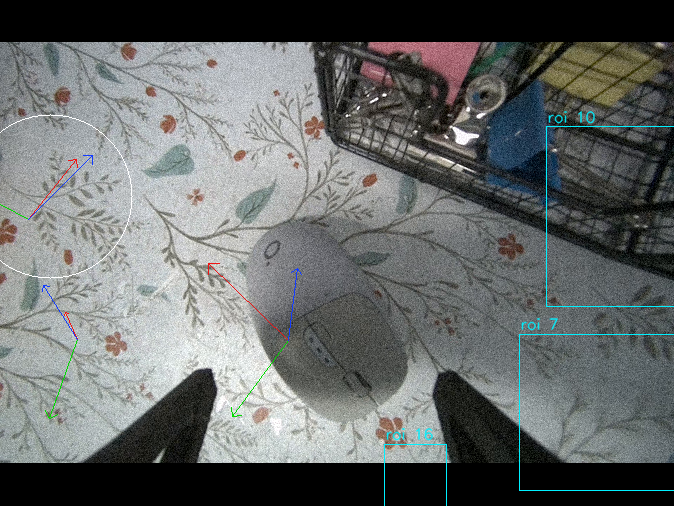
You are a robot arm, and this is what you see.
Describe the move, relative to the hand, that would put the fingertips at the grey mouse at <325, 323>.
Left 0.2 centimetres, up 1.2 centimetres, forward 1.9 centimetres
